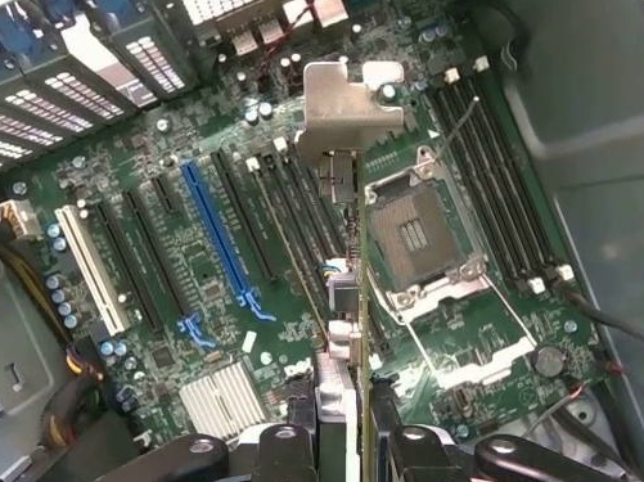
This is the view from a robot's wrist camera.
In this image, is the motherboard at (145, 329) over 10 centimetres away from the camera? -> yes
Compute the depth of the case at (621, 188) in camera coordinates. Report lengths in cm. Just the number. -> 26.5
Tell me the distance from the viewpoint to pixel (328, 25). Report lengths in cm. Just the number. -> 30.0
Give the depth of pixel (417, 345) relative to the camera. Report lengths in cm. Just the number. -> 30.2
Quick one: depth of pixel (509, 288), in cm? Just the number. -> 33.8
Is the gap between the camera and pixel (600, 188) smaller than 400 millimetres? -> yes
